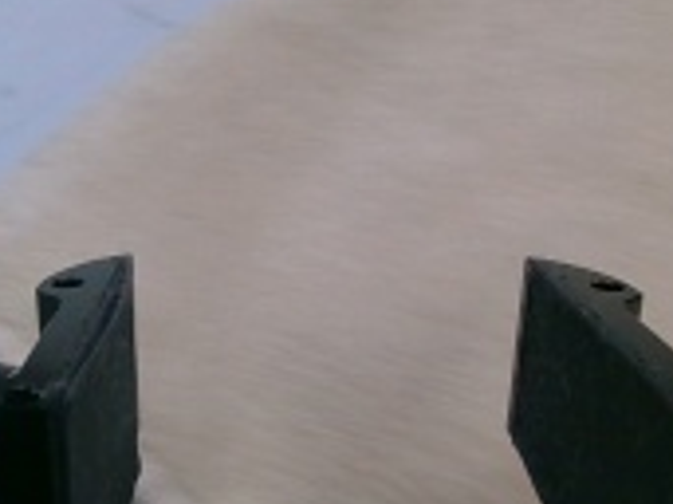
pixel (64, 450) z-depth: 7 cm
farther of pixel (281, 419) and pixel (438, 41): pixel (438, 41)
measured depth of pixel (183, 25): 23 cm
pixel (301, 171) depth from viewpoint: 20 cm
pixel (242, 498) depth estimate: 15 cm
